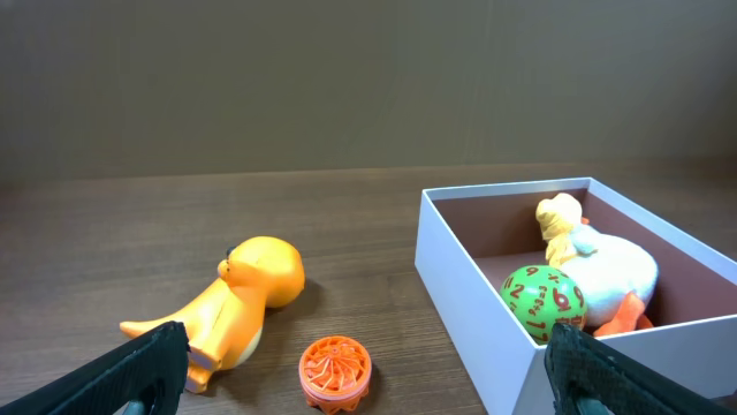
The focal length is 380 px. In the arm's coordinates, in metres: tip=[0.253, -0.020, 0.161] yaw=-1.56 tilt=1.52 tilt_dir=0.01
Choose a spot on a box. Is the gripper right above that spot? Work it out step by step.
Box: at (479, 240)
Where the gripper would land: below the picture
Gap right in the picture ≈ 0.124 m
Gap up in the picture ≈ 0.271 m
Picture right, in the arm's axes = (cos(yaw), sin(yaw)) = (cos(-1.56), sin(-1.56)) = (0.011, -1.000)
Picture up, in the arm's axes = (-sin(yaw), cos(yaw)) = (1.000, 0.011)
Move = gap right × picture right + gap up × picture up = 0.124 × (0.011, -1.000) + 0.271 × (1.000, 0.011) = (0.272, -0.121) m
Target = tip + move = (0.253, -0.020) + (0.272, -0.121) = (0.525, -0.141) m
Distance to move = √(0.272² + (-0.121)²) = 0.298 m
Lined up (within 0.02 m)? 0.298 ≥ 0.02, so no
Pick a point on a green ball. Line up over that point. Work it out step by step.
Green ball: at (541, 294)
Where the gripper would land: below the picture
Gap right in the picture ≈ 0.134 m
Gap up in the picture ≈ 0.147 m
Picture right, in the arm's axes = (cos(yaw), sin(yaw)) = (cos(-1.56), sin(-1.56)) = (0.011, -1.000)
Picture up, in the arm's axes = (-sin(yaw), cos(yaw)) = (1.000, 0.011)
Move = gap right × picture right + gap up × picture up = 0.134 × (0.011, -1.000) + 0.147 × (1.000, 0.011) = (0.148, -0.132) m
Target = tip + move = (0.253, -0.020) + (0.148, -0.132) = (0.401, -0.152) m
Distance to move = √(0.148² + (-0.132)²) = 0.198 m
Lined up before the move (within 0.02 m)? 0.198 ≥ 0.02, so no
